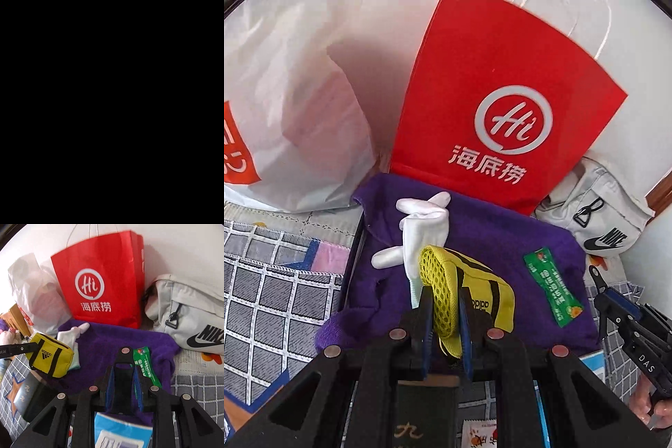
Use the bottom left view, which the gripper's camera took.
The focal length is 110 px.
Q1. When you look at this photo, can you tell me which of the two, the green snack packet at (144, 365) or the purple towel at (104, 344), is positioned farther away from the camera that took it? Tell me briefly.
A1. The more distant is the purple towel.

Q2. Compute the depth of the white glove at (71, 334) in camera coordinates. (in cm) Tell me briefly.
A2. Maybe 27.4cm.

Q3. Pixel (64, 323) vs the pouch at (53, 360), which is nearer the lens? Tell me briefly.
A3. The pouch at (53, 360) is the nearer one.

